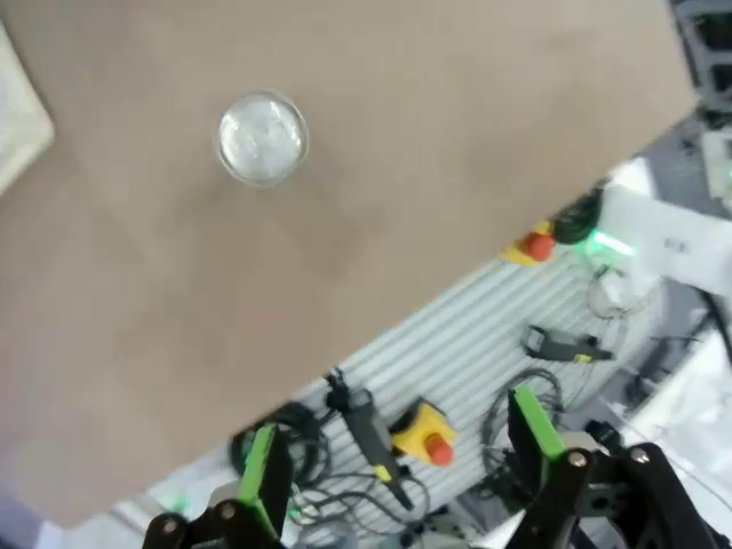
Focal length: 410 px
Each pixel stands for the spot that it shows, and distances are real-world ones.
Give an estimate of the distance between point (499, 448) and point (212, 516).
76.6 centimetres
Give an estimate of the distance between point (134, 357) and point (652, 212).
73.4 centimetres
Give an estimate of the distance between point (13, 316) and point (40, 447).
17.5 centimetres
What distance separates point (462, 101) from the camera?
38.1 centimetres
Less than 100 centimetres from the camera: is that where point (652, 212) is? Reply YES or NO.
YES
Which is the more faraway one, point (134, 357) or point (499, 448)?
point (499, 448)
